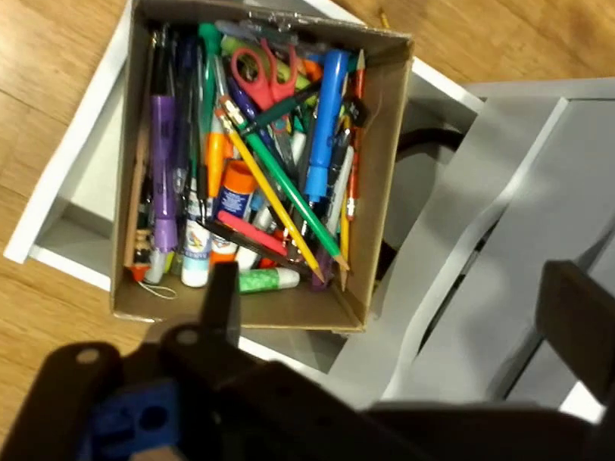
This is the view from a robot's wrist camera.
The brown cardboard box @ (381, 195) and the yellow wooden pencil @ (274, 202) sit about 8.7 centimeters from each other.
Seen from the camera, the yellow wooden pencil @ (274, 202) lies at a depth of 45.5 centimeters.
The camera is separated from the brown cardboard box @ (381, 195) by 43.8 centimeters.
